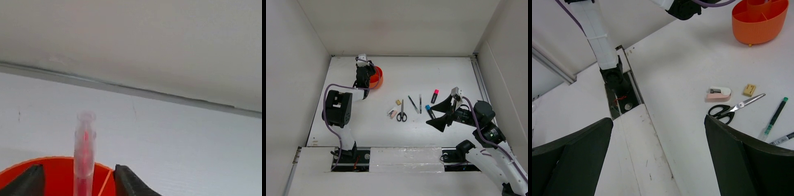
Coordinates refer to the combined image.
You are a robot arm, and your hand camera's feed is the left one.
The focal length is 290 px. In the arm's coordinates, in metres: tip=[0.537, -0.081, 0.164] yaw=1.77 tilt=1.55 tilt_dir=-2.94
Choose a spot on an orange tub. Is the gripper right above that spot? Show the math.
Orange tub: at (59, 172)
Where the gripper would land: (70, 194)
Offset right in the image ≈ -0.006 m
Offset up in the image ≈ 0.033 m
Image right, in the arm's axes = (cos(yaw), sin(yaw)) = (cos(1.77), sin(1.77)) = (-0.198, 0.980)
Image up, in the arm's axes = (-sin(yaw), cos(yaw)) = (-0.980, -0.198)
Move = offset right · image right + offset up · image up = -0.006 · (-0.198, 0.980) + 0.033 · (-0.980, -0.198) = (-0.031, -0.012) m
Goal = tip + move = (0.537, -0.081) + (-0.031, -0.012) = (0.506, -0.093) m
Distance to move = √((-0.031)² + (-0.012)²) = 0.033 m
Lined up (within 0.02 m)? 0.033 ≥ 0.02, so no
